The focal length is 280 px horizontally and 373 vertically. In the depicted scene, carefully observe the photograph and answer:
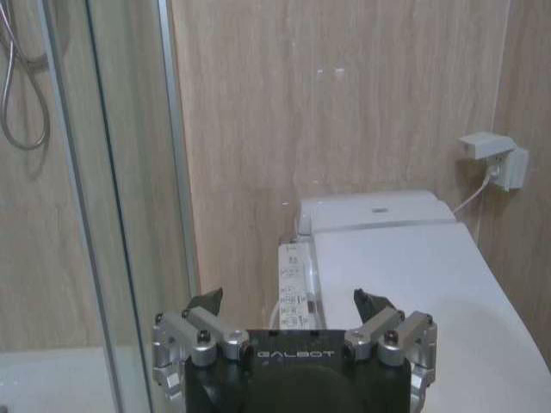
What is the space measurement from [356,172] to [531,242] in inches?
21.24

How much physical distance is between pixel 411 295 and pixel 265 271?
1.886 feet

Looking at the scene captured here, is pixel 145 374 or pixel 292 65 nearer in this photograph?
pixel 145 374

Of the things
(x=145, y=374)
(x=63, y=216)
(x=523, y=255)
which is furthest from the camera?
(x=63, y=216)

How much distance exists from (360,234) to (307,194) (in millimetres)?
333

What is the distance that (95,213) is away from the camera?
0.756 meters

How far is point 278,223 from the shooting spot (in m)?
1.017

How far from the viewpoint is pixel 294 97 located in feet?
3.079

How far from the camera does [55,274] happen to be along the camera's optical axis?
41.29 inches

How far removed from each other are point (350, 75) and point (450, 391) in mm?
727

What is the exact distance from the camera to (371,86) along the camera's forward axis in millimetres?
926

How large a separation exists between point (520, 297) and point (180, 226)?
1144 mm

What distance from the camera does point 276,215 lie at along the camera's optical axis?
1.012 m

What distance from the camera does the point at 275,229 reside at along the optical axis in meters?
1.022

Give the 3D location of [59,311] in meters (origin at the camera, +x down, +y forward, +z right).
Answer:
(0.298, 1.073, -0.833)

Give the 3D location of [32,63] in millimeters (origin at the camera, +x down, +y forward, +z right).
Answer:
(-349, 898, -780)

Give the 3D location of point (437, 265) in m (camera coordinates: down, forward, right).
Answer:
(0.095, 0.616, 0.359)

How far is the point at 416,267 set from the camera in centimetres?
61.9

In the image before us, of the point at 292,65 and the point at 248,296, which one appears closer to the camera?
the point at 292,65

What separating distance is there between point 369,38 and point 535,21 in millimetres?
452

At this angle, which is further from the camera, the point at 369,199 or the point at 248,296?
the point at 248,296

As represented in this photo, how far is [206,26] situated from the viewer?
91.8 cm

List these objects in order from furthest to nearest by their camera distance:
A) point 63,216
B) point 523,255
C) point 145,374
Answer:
point 63,216, point 523,255, point 145,374
